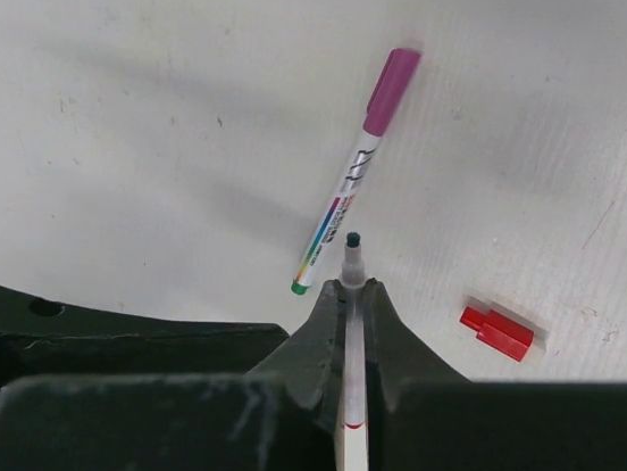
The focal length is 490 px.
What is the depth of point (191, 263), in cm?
31.0
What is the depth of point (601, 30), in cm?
19.1
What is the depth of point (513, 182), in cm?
21.9
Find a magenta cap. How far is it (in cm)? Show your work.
Location: (402, 58)
Edges: (371, 133), (407, 49)
Apparent size = √((407 - 371)² + (133 - 49)²) = 91 px
Real size ≈ 4.0 cm
Depth = focal length · real size / apparent size = 490 · 4.0 / 91 = 21.5 cm
